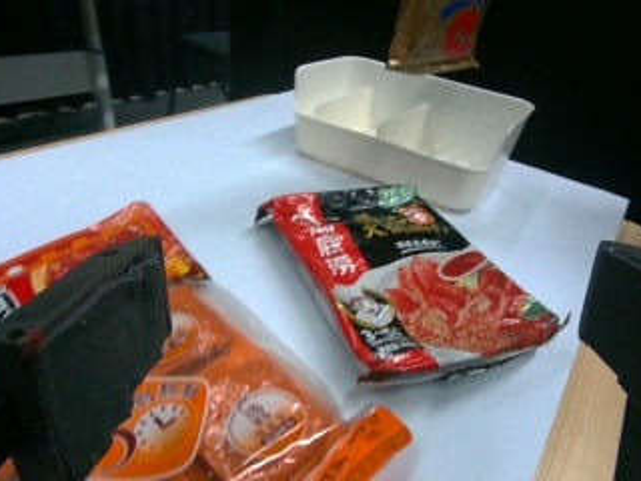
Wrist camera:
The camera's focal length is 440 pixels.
**Question:** Do you think the white divided box near (411, 131) or point (123, 173) is closer to the camera?
**Answer:** point (123, 173)

**Question:** Do you think point (145, 353) or point (371, 363) is closer to the camera?
**Answer:** point (145, 353)

**Question:** Do you think the orange snack packet near (211, 399) or point (69, 143) is closer to the camera?
**Answer:** orange snack packet near (211, 399)

**Question:** Do you think point (31, 145) or point (457, 143) is closer to the camera?
**Answer:** point (457, 143)

**Question:** What is the distance between the orange snack packet near (211, 399) and the white divided box near (411, 131), measured point to point? Use cm. Number only.
**Answer:** 38.9

